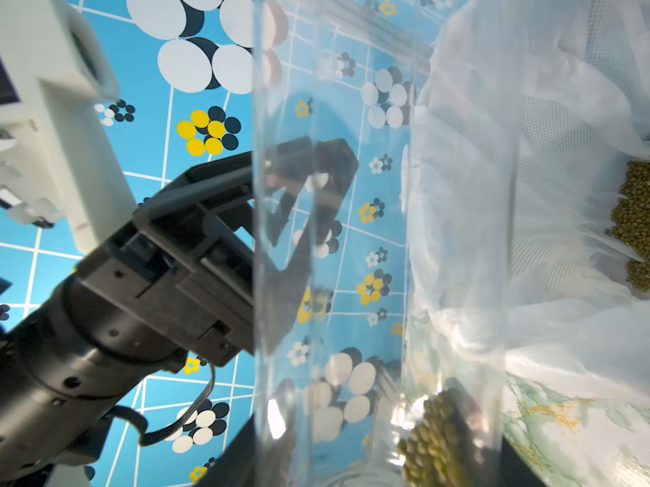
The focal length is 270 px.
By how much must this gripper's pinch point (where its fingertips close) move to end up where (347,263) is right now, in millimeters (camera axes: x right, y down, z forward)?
(-5, -42, 4)

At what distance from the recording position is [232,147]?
0.52 meters

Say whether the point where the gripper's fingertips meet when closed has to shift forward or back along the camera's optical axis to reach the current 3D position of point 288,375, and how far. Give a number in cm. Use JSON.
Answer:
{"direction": "back", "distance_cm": 2.2}

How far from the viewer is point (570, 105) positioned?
204mm

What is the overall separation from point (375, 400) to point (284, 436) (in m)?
0.03

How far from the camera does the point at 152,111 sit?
1.584ft

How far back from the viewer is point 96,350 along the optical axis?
13.4 centimetres

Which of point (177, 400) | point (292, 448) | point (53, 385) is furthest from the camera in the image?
point (177, 400)

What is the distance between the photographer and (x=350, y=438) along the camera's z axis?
0.07 metres

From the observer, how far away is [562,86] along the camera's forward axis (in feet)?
0.63

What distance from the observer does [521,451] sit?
345 millimetres

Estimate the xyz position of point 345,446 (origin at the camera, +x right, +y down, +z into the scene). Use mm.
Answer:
(5, 44, 64)

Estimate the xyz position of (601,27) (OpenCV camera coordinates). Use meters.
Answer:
(0.186, -0.136, 0.157)

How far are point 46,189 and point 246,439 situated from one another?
11.7cm

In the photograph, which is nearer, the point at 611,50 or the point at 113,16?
the point at 611,50

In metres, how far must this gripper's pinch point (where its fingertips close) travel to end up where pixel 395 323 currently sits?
0.03

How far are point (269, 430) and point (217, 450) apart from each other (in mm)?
682

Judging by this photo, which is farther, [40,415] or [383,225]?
[40,415]

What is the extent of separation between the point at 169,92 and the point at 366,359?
0.55 meters

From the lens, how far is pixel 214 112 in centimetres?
50.5

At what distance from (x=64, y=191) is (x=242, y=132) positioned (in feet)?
1.46

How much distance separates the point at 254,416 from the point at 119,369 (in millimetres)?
99

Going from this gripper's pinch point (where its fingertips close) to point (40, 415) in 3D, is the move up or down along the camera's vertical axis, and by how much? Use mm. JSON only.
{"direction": "down", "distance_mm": 21}

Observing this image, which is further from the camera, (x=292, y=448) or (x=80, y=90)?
(x=80, y=90)

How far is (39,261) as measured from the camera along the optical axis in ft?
1.58

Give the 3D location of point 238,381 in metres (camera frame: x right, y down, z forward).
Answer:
(-0.174, 0.269, 0.604)

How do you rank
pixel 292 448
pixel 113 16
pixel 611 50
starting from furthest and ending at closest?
pixel 113 16 > pixel 611 50 > pixel 292 448
